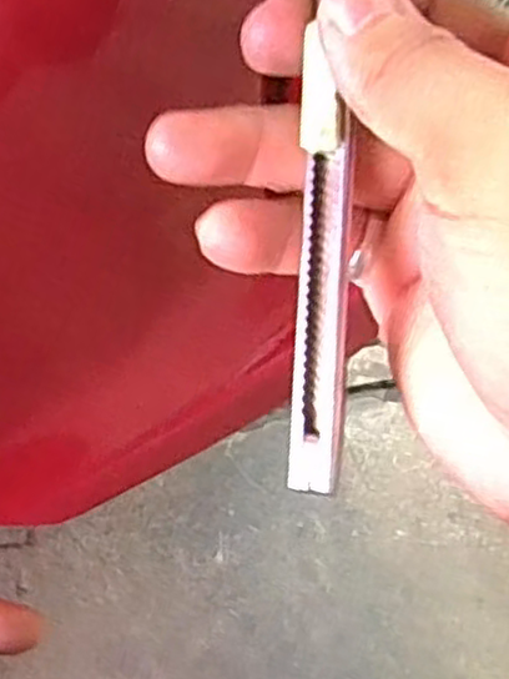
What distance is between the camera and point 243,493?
0.810 metres

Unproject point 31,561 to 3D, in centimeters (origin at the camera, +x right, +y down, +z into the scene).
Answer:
(-21.0, 21.0, 75.1)

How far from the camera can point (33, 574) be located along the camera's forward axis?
29.10 inches

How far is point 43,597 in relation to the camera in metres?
0.724

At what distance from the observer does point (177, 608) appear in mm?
714

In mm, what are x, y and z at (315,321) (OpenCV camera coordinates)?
(13, -3, 200)

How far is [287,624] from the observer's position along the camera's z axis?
70.3 centimetres

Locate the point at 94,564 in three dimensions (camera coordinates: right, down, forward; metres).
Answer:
(-0.149, 0.211, 0.747)

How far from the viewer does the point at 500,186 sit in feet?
0.500

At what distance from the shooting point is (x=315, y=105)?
19.6 centimetres

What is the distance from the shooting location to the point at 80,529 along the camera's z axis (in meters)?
0.775

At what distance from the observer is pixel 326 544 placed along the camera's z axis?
76.5cm
